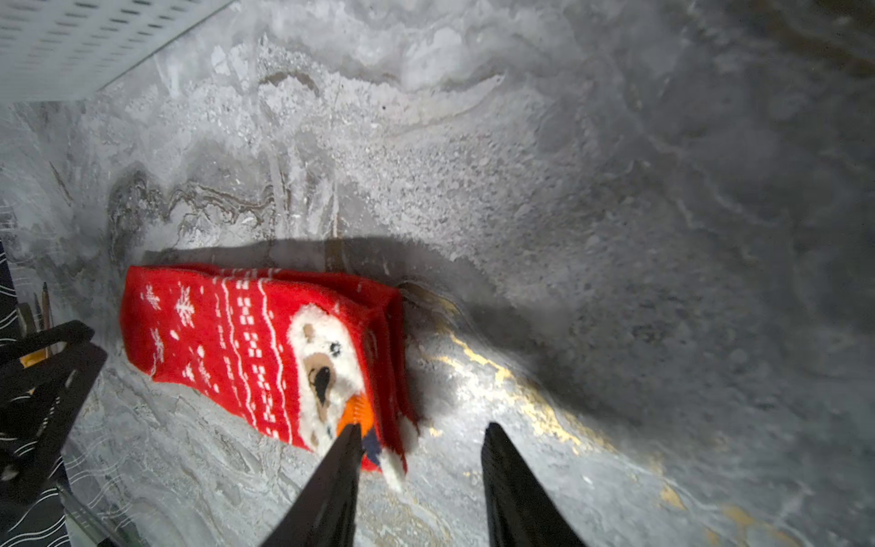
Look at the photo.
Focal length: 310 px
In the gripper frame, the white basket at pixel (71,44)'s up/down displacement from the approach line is 4.5 inches up.
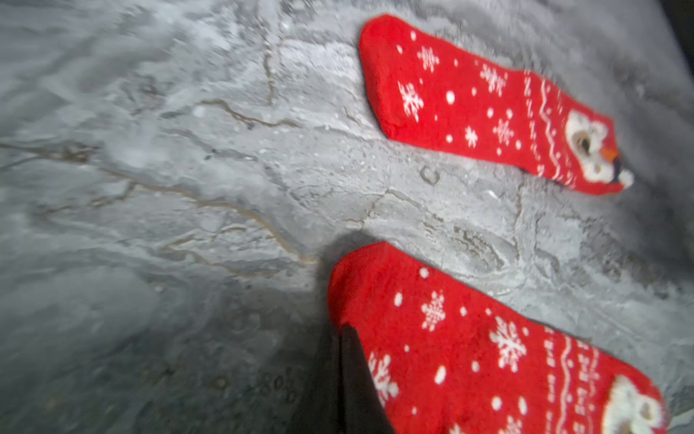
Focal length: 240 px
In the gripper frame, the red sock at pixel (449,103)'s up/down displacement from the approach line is 2.9 inches up.
